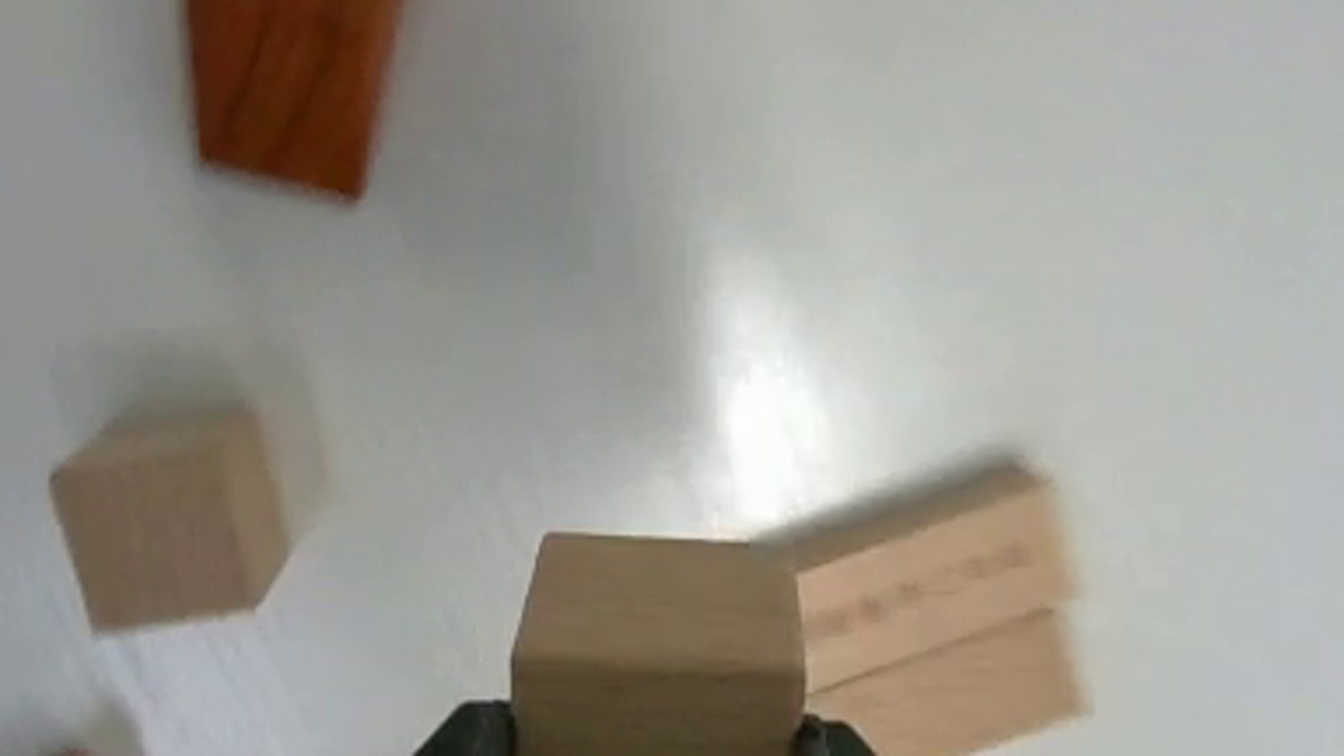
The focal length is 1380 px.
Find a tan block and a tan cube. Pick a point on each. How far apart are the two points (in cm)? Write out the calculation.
Tan block: at (985, 691), depth ≈ 26.9 cm
Tan cube: at (169, 509), depth ≈ 23.1 cm
Gap in the image plane ≈ 15.0 cm
Depth gap = 26.9 - 23.1 = 3.8 cm
Distance = sqrt(gap in the image plane^2 + depth gap^2) = sqrt(15.0^2 + 3.8^2) = 15.5 cm
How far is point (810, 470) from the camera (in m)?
0.267
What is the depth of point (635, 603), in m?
0.148
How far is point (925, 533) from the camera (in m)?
0.258
